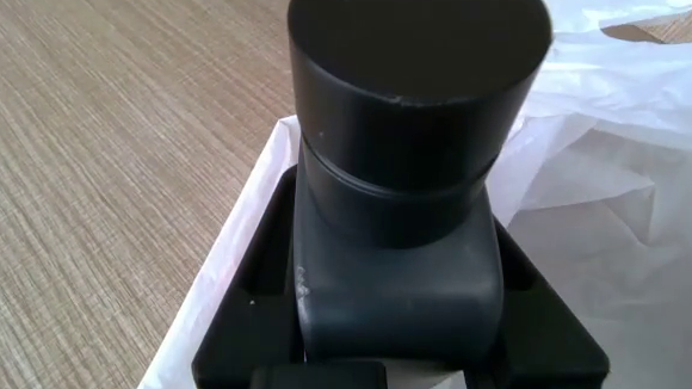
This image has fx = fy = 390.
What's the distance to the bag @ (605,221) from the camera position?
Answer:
about 0.198 meters
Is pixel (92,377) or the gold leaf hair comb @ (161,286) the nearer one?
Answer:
not in this picture
